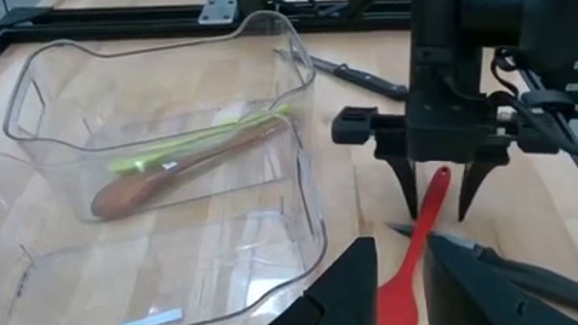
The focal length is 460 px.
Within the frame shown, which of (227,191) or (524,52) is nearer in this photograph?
(524,52)

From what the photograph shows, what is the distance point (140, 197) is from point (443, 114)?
0.980ft

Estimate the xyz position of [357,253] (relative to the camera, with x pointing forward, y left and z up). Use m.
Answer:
(0.093, -0.014, -0.018)

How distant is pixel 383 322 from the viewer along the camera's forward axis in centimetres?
33.4

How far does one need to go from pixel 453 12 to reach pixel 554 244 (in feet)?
0.74

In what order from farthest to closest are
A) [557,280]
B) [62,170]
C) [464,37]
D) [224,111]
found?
[224,111] → [62,170] → [557,280] → [464,37]

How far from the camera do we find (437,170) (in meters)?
0.43

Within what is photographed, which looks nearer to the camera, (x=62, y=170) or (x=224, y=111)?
(x=62, y=170)

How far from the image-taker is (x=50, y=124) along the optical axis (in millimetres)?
574

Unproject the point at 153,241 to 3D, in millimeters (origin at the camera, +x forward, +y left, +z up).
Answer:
(425, 117, -70)

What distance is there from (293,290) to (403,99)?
285 millimetres

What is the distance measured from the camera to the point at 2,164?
52.7 cm

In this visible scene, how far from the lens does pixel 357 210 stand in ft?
1.40

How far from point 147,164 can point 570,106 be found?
481mm

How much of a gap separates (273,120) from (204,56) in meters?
0.20

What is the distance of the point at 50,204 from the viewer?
0.47 m

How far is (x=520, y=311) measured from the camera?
64mm

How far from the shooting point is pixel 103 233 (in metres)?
0.44

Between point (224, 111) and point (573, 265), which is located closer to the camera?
point (573, 265)

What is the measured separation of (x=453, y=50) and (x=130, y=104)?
0.42 m

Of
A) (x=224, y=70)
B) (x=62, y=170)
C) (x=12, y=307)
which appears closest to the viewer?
(x=12, y=307)

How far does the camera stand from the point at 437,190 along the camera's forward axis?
1.337ft

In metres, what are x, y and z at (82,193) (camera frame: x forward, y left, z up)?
(0.463, 0.192, -0.029)
